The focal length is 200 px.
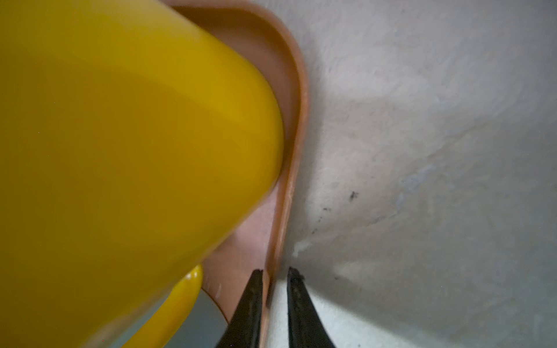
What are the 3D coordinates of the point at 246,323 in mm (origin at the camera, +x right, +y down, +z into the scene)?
(-9, 46, 63)

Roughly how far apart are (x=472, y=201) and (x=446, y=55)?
0.047 m

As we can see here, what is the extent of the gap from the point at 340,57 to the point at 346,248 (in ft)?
0.247

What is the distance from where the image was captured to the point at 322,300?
10.0 centimetres

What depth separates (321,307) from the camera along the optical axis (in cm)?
10.1

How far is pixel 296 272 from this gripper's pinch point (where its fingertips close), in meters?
0.014

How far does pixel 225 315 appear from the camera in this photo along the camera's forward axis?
0.120 meters

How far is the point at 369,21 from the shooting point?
68 millimetres

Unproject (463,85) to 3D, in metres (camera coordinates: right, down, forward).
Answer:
(0.060, -0.026, 0.062)

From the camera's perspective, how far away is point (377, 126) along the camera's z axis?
0.242 ft

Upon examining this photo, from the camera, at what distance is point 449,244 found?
0.074 meters

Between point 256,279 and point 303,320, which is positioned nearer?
point 303,320

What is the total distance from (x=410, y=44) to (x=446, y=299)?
0.303 ft

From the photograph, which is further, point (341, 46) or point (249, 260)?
point (249, 260)

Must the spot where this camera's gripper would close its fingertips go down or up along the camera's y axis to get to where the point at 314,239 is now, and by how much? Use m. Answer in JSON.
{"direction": "up", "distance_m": 0.019}

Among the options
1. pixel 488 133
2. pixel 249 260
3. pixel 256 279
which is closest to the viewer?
pixel 488 133

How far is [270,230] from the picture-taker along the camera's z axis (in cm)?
10.0

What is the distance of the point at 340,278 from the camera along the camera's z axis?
0.309ft

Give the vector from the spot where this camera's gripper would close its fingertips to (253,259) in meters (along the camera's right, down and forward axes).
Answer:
(-0.011, -0.006, 0.013)

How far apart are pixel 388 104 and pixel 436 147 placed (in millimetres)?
22

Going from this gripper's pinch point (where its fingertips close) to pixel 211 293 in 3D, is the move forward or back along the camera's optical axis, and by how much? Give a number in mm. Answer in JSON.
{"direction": "forward", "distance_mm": 28}

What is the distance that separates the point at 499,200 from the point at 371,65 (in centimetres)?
6.0

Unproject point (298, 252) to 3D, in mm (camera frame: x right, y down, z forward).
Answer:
(12, 39, 100)

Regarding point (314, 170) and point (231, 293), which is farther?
point (231, 293)

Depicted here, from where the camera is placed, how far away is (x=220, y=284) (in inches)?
4.65

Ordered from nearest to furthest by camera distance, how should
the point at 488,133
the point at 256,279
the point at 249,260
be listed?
the point at 488,133
the point at 256,279
the point at 249,260
